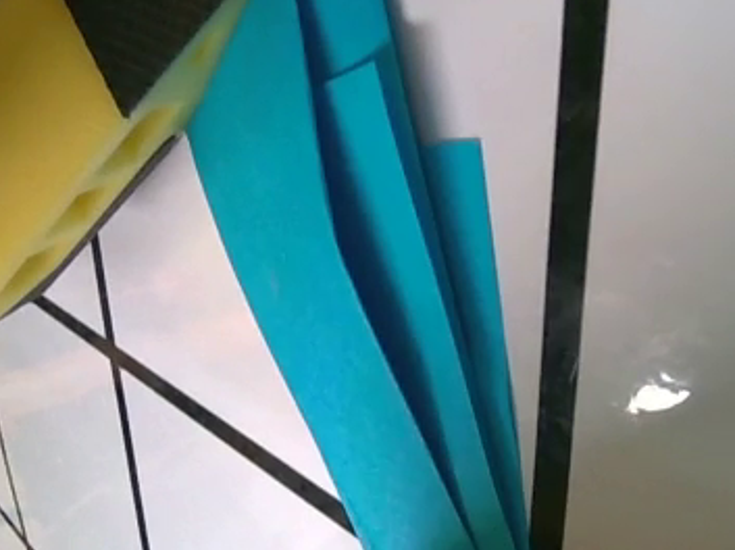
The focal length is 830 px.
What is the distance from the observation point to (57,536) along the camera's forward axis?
225 mm

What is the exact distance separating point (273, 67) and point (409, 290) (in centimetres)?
2.6

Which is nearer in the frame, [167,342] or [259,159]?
[259,159]

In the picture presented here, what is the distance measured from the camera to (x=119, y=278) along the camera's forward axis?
142 millimetres

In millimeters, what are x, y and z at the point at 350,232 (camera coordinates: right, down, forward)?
(-2, -4, 85)

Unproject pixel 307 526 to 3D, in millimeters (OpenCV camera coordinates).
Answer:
(-8, 35, 112)

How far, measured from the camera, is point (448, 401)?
8.1cm

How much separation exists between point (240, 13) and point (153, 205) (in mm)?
46

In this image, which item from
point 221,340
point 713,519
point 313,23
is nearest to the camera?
point 713,519

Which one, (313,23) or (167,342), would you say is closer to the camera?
(313,23)

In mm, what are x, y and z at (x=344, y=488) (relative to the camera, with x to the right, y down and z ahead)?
(-3, 26, 98)

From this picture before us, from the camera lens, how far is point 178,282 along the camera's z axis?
125 millimetres

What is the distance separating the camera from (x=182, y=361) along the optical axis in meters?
0.131

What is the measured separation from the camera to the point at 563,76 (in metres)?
0.063

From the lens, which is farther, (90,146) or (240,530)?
(240,530)

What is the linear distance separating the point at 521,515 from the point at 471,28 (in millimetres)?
45

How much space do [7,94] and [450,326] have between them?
0.050 m

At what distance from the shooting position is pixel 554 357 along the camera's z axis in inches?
2.77

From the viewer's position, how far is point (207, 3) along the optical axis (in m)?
0.081

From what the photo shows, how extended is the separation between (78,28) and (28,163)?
15mm

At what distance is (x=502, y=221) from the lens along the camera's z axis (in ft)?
0.234

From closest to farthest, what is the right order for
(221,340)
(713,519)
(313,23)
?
(713,519) < (313,23) < (221,340)
